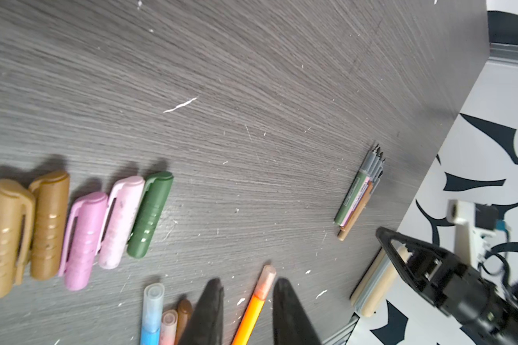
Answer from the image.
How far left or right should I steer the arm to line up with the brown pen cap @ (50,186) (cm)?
9.6 cm left, more or less.
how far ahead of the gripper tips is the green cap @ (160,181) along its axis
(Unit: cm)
Estimated 8.0 cm.
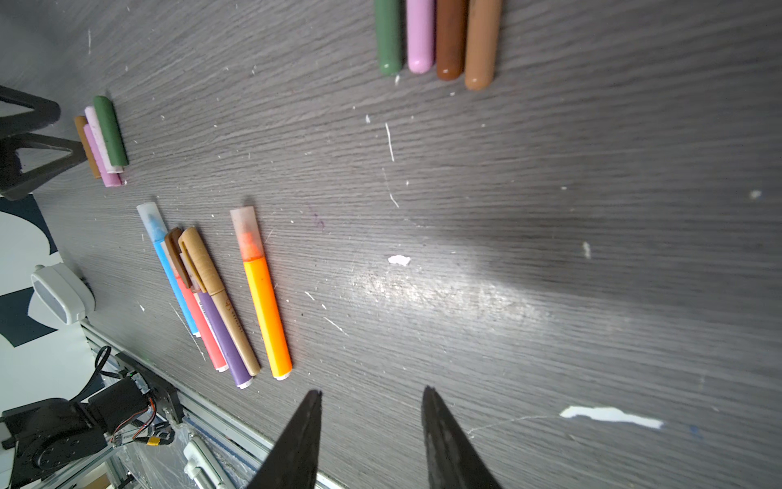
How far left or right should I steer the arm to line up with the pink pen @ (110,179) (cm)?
26.9 cm left, more or less.
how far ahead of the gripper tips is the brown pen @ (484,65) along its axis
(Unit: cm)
Estimated 5.3 cm.
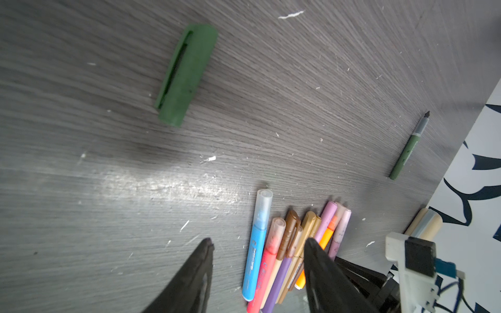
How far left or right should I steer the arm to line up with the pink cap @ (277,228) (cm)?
2.4 cm right, more or less.
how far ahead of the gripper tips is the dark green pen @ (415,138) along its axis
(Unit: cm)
Estimated 20.9 cm.
